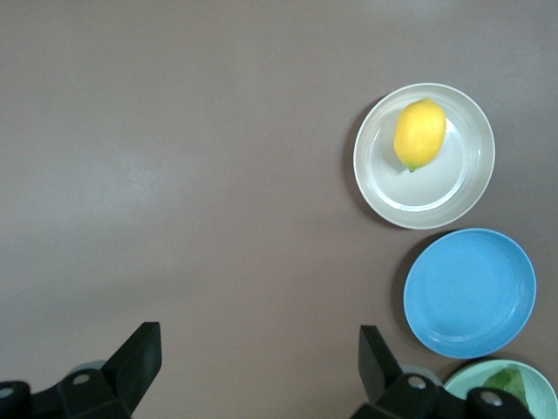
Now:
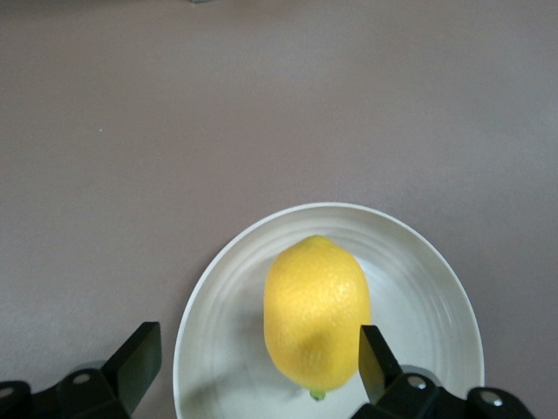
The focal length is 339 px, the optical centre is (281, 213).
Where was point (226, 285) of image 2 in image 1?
[377, 118]
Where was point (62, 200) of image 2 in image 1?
[302, 68]
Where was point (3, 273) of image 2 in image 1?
[277, 101]
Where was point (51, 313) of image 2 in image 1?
[296, 122]
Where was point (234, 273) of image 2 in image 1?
[382, 113]
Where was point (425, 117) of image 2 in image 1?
[504, 35]
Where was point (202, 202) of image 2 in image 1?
[367, 76]
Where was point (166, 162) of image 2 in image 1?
[351, 52]
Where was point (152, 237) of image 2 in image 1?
[342, 92]
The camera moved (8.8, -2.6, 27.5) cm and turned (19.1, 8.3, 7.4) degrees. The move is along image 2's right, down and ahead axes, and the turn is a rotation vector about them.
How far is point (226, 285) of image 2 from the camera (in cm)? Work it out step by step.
Match in image 1: (377, 118)
Lens distortion: small
Without the rotation = (377, 118) rotated by (-19.1, -8.3, -7.4) degrees = (318, 227)
Disparity in x = 318 - 226 = 92 px
Pixels from centre = 318 - 281 = 37 px
Depth = (focal length × move right - pixels from centre × move ahead) / disparity = (339 × 8.8 - 37 × 27.5) / 92 = (2983.2 - 1017.5) / 92 = 1965.7 / 92 = 21.4 cm
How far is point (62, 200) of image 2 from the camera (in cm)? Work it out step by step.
Match in image 1: (302, 68)
Lens distortion: small
Without the rotation = (302, 68) rotated by (-19.1, -8.3, -7.4) degrees = (242, 190)
Disparity in x = 242 - 62 = 180 px
Pixels from centre = 242 - 281 = -39 px
Depth = (focal length × move right - pixels from centre × move ahead) / disparity = (339 × 8.8 - (-39) × 27.5) / 180 = (2983.2 - (-1072.5)) / 180 = 4055.7 / 180 = 22.5 cm
